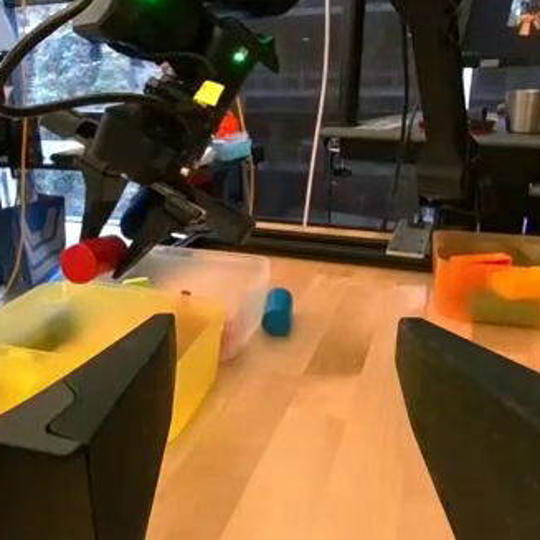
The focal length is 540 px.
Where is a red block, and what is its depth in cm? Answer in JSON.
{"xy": [91, 260], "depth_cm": 39.4}
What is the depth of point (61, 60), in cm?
352.5
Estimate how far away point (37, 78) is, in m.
3.61
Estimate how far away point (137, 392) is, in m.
0.08
